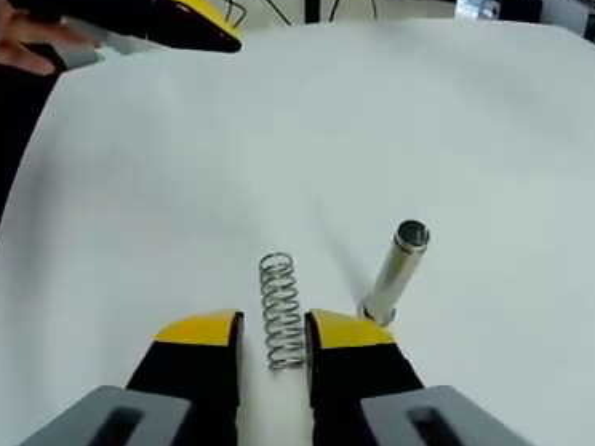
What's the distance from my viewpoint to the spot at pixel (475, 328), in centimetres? Approx. 13.7 centimetres.
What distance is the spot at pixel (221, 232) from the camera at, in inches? Approx. 6.8 inches.
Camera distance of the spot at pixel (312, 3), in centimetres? Approx. 69.3 centimetres.
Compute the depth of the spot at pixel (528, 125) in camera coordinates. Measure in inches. Approx. 10.9 inches.
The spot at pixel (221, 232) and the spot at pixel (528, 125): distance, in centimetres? Approx. 31.2 centimetres.
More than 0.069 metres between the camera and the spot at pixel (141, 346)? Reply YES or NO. YES.
